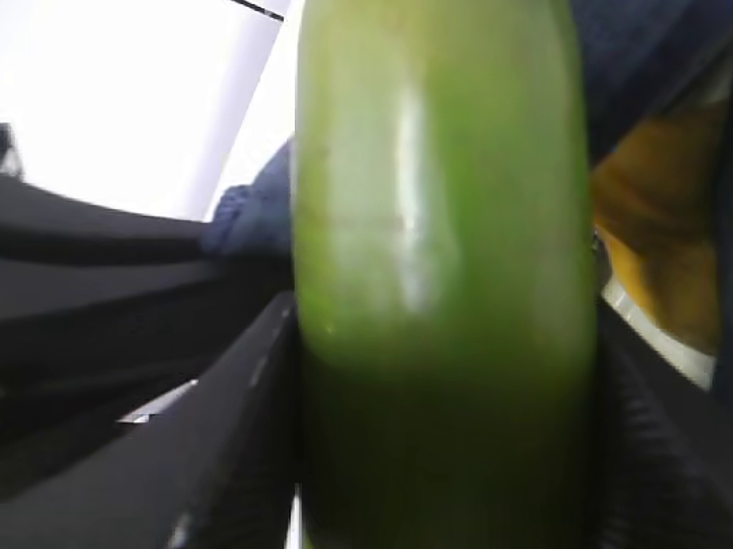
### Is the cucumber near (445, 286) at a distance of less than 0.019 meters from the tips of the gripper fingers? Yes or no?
No

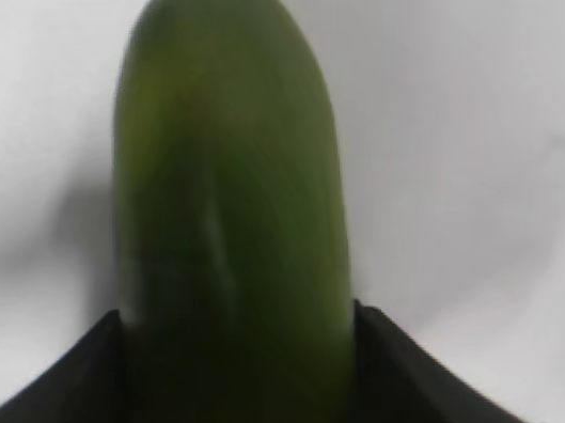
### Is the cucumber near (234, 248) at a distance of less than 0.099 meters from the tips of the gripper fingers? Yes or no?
Yes

